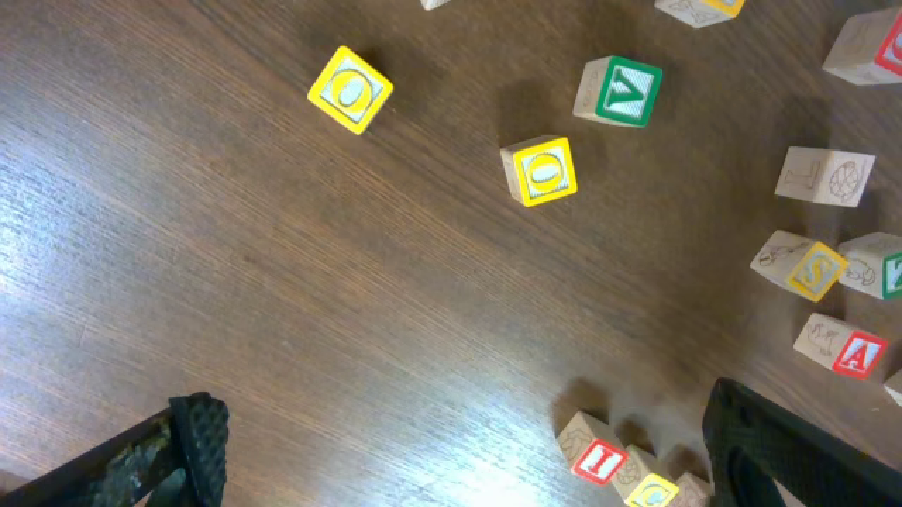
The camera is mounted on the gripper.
How far off is the cube at column 857, row 351 from the hand's fingertips?
340 millimetres
